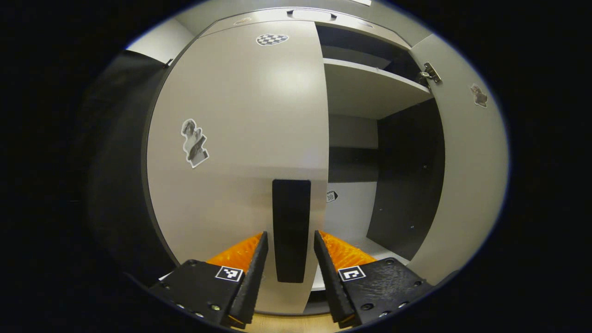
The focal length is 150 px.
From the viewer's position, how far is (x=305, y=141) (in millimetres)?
146

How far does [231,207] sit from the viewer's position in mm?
146

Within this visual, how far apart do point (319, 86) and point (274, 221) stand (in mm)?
175

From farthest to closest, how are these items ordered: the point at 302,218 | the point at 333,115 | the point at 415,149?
the point at 333,115 → the point at 415,149 → the point at 302,218

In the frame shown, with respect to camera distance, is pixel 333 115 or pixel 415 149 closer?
pixel 415 149

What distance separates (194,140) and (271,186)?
11.0 cm

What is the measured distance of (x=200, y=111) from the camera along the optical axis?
138mm

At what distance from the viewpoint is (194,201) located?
0.145m

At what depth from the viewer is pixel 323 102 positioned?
0.145 metres

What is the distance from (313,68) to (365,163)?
1.173 feet

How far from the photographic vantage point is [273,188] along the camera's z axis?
0.141 meters

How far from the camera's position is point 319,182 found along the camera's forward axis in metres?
0.147

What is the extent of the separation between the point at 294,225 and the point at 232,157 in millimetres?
103

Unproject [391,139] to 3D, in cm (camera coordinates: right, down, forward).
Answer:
(26.8, -9.1, 33.6)

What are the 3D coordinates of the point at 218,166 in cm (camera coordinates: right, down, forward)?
(-8.0, -0.3, 14.3)

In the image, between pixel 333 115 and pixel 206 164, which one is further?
pixel 333 115

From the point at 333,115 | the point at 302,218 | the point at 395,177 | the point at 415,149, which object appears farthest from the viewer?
the point at 333,115

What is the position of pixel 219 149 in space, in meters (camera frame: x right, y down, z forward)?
(-0.079, -0.024, 0.142)

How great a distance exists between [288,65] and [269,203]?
0.610 feet

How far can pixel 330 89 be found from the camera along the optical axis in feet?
0.803

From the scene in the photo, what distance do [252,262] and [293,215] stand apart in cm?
7.0

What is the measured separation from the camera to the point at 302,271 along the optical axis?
0.472 feet

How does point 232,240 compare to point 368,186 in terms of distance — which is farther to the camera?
point 368,186
